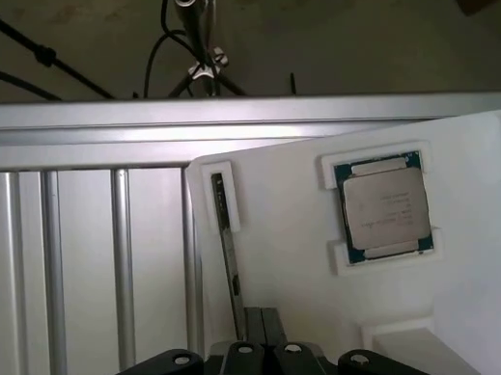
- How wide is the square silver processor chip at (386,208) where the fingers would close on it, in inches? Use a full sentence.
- The real width of the square silver processor chip at (386,208) is roughly 1.6 inches.
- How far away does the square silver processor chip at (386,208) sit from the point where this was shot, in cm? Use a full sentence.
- Relative to the camera, the square silver processor chip at (386,208) sits at a depth of 19.5 centimeters.
